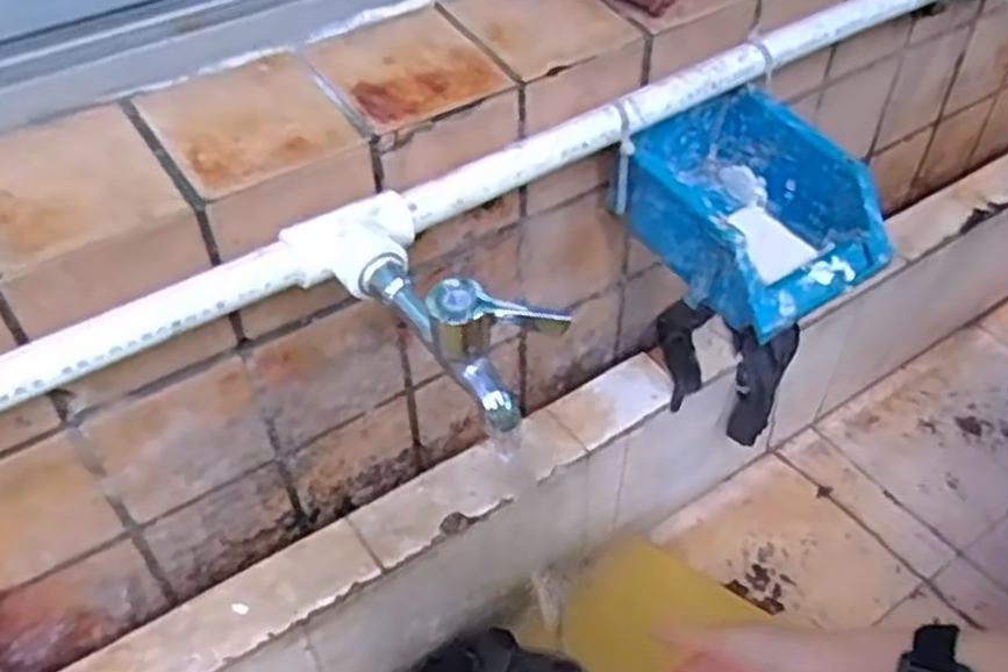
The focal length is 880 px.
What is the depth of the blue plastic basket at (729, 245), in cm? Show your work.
Opposite edges: (689, 108), (815, 311)
Physical size ≈ 16.7 cm
Size in pixels = √((815 − 689)² + (311 − 108)²) = 239 px
Distance = focal length × physical size / size in pixels = 880 × 16.7 / 239 = 61.5 cm
